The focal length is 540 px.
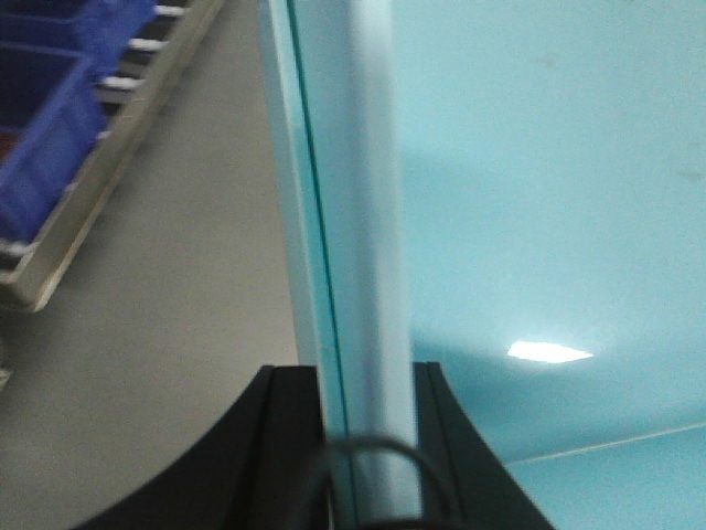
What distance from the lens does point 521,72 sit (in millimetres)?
182

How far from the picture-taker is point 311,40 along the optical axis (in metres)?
0.083

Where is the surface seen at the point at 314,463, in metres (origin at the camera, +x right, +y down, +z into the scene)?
(-0.004, 0.033, 0.081)

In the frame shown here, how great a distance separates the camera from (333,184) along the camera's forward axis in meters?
0.081

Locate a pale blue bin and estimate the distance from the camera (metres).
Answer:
(528, 167), 0.190 metres

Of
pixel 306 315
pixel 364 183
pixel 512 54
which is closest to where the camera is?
pixel 364 183

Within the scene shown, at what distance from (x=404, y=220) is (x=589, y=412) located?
0.357ft

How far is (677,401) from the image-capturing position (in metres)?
0.221

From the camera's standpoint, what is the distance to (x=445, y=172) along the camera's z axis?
0.190 m

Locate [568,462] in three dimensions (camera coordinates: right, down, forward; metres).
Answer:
(0.094, 0.091, 0.225)

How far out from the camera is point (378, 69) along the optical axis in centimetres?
6.3

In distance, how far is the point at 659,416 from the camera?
8.72 inches

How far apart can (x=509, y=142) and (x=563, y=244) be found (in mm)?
43

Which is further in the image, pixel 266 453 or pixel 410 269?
pixel 410 269

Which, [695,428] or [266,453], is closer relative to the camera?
[266,453]

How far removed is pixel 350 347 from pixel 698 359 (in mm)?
197

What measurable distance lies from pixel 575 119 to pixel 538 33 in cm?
3.2

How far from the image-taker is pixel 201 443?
0.083 m
